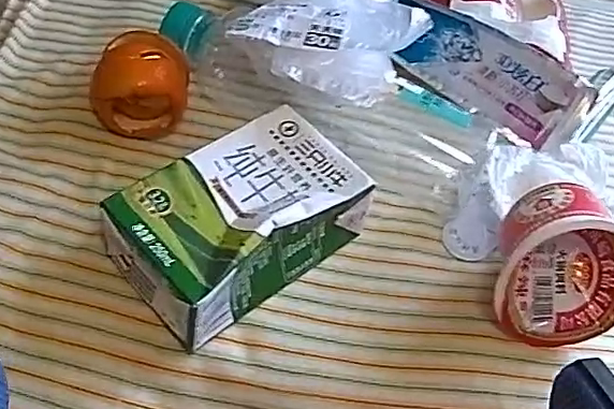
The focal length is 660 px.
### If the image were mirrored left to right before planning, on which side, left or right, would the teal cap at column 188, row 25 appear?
right

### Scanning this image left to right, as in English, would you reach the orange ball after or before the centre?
before

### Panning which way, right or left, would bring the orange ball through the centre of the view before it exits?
left

